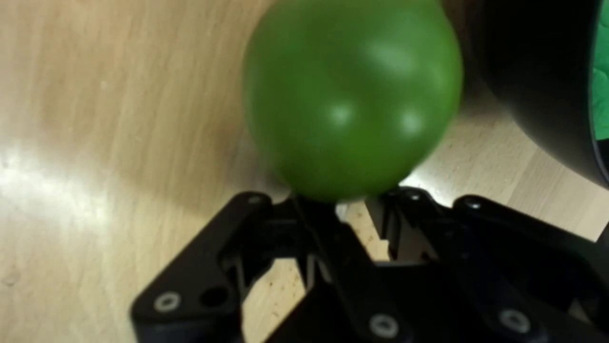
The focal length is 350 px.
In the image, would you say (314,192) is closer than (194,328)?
No

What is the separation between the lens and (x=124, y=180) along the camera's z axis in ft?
0.441

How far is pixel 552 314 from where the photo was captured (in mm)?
78

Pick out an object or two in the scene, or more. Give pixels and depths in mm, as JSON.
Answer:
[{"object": "green avocado", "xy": [351, 95], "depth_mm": 101}]

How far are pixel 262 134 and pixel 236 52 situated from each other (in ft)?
0.130

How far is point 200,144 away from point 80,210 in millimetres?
51

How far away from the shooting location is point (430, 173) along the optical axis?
0.183 metres

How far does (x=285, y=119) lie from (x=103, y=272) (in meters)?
0.101

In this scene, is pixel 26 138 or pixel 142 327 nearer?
pixel 142 327

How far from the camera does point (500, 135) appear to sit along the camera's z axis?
0.190 meters

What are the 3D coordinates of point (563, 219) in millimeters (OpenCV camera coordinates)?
(170, 31, 230)

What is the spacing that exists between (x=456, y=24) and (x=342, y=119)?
0.098 m

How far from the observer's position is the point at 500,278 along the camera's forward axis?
81mm

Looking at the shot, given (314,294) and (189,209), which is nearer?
(314,294)

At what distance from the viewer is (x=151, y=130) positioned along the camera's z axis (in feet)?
0.434

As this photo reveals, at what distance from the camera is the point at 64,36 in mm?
115

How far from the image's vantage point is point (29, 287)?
13.6cm

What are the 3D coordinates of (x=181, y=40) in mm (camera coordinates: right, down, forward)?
(-45, -48, 127)
